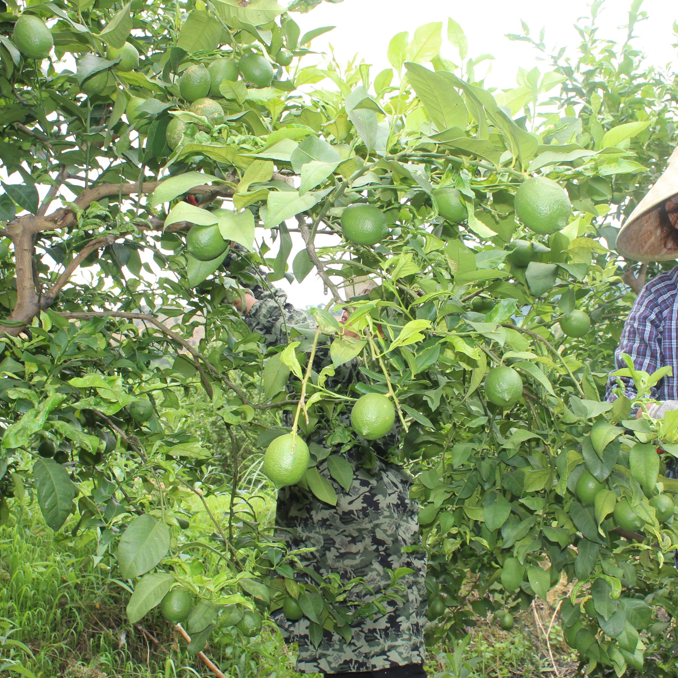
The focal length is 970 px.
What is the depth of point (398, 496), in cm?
224.7
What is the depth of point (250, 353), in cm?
174.2
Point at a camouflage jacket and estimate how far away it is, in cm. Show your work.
Location: (350, 524)
Edge pixels: (284, 295), (385, 667)
Size in pixels = sqrt((385 - 284)^2 + (667 - 295)^2) = 385 px
Real size: about 86.8 cm
Distance = focal length * real size / size in pixels = 970 * 86.8 / 385 = 218.7 cm
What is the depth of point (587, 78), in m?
2.670
